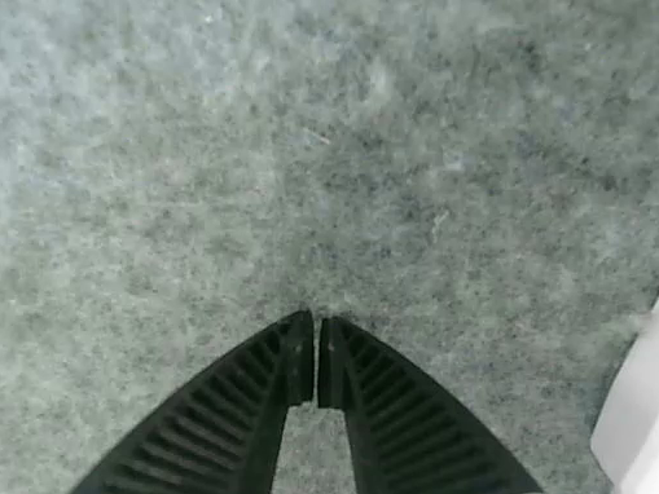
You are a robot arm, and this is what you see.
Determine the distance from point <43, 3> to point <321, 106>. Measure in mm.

53 millimeters.

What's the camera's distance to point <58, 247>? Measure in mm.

122 millimeters.

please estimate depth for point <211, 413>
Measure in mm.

97 millimeters.

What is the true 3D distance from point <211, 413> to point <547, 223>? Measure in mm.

76 millimeters.

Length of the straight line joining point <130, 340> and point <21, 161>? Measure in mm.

42 millimeters.

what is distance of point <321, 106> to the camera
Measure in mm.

113 millimeters.

